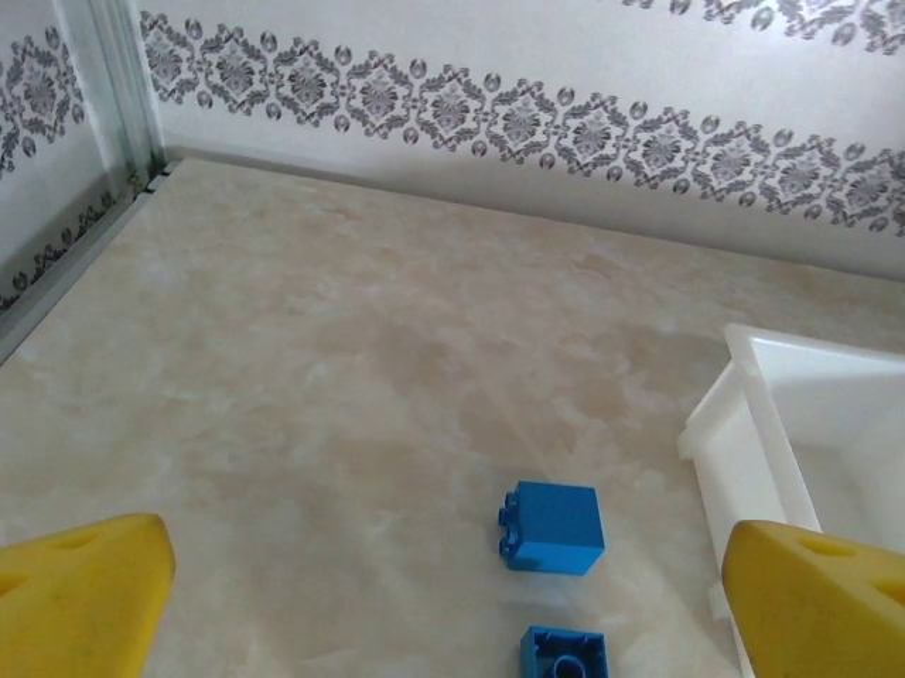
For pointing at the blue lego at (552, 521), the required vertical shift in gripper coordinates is down.
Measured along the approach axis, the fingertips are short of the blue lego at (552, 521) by 0.125 m.
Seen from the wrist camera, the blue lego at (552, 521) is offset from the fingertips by 0.048 m right.
